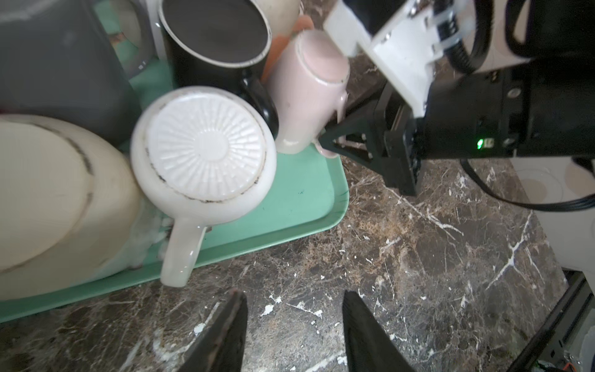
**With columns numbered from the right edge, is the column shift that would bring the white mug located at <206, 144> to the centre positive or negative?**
Negative.

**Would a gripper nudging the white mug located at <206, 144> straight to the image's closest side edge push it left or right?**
Left.

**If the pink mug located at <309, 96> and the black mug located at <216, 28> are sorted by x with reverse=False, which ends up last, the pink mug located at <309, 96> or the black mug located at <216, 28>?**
The pink mug.

